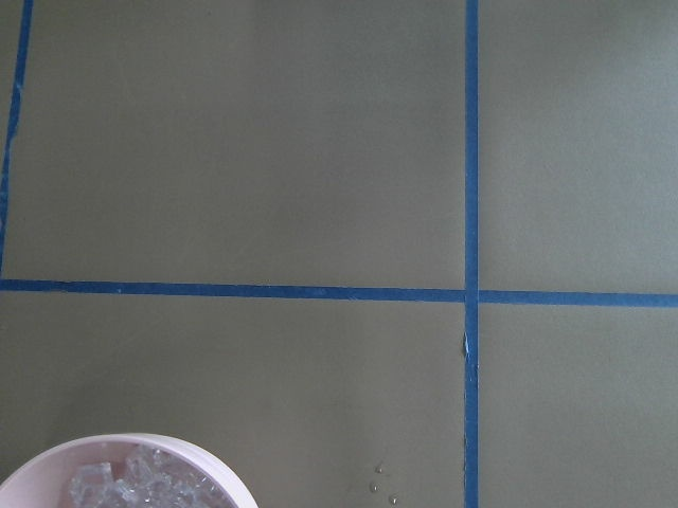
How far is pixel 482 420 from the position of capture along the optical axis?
1.230 ft

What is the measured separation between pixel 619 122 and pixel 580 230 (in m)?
0.094

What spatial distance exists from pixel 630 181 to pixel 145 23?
43.4cm

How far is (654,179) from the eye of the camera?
0.386m

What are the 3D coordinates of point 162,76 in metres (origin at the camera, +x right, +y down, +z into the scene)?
(-0.156, -0.155, 0.430)

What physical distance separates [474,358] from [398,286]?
3.16 inches

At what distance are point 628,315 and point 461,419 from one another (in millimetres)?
151

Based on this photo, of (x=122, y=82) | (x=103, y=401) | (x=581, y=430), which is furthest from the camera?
(x=122, y=82)

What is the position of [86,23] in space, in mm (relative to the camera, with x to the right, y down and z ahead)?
(-231, -208, 443)

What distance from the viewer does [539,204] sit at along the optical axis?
39.0 cm

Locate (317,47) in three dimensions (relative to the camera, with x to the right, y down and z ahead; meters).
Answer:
(-0.020, -0.177, 0.421)

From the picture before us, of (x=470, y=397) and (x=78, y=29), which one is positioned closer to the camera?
(x=470, y=397)

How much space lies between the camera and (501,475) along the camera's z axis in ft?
1.211

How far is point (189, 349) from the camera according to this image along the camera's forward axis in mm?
400

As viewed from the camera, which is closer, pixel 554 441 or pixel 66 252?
pixel 554 441

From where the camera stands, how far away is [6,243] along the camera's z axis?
0.424m

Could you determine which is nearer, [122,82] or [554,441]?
[554,441]

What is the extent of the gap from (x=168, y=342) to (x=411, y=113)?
27.6 centimetres

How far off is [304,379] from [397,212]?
15.4cm

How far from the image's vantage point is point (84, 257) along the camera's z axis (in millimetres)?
417

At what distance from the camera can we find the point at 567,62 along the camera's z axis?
0.402 metres

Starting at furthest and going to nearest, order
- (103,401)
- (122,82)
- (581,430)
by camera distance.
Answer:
(122,82) → (103,401) → (581,430)

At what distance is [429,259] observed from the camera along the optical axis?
392 mm
